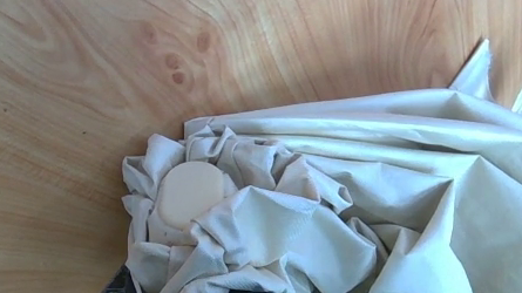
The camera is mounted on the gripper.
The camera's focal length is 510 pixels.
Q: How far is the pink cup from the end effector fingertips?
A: I don't see any pink cup in this image.
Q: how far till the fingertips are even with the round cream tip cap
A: 0.7 cm
